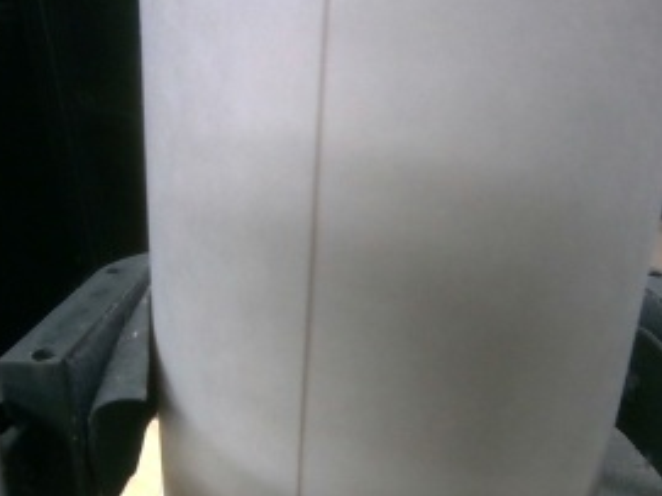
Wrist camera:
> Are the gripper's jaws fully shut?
No, they are apart, with a pale object between them.
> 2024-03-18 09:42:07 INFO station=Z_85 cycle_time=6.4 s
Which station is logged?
Z_85
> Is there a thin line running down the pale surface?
Yes, there is.
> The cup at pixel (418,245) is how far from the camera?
5.0 cm
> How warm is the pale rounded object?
I can't tell its temperature from the photo.
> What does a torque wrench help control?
How tightly a fastener is turned
